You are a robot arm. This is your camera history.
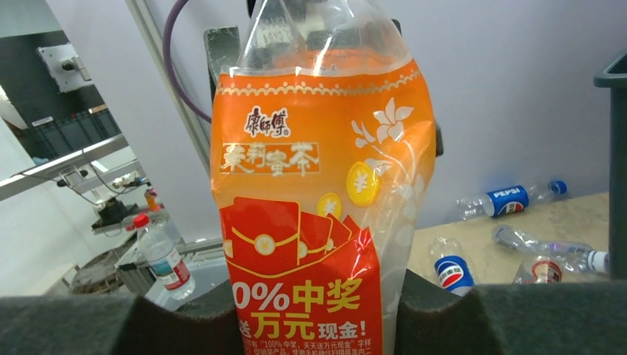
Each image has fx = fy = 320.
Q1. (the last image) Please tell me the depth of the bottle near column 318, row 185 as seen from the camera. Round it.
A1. 8 cm

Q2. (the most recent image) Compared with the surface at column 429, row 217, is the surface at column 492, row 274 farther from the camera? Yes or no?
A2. no

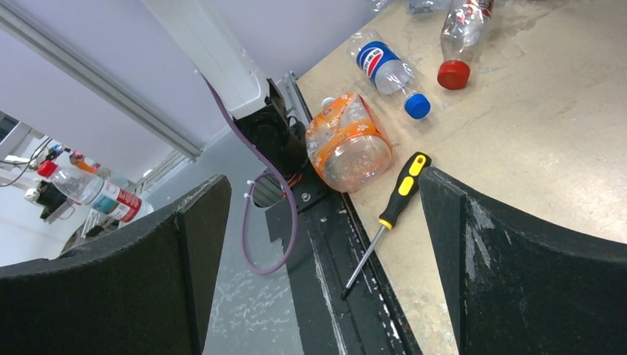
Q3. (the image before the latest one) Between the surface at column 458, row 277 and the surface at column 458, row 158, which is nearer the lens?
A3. the surface at column 458, row 277

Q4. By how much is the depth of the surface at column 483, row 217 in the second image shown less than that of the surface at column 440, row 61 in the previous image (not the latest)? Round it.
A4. 53 cm

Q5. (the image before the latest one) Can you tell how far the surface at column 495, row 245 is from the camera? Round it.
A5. 65 cm

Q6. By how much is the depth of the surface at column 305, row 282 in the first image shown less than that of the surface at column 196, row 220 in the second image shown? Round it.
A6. 3 cm

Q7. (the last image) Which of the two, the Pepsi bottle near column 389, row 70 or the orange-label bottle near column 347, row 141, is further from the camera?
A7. the Pepsi bottle

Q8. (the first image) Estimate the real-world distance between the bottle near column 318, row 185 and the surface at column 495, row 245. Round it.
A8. 69 cm

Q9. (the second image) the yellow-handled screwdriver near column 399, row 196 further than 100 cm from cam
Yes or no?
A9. no

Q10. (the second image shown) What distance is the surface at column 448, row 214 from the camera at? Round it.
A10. 11 cm

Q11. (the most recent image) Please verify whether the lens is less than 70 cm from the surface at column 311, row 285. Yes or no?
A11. yes

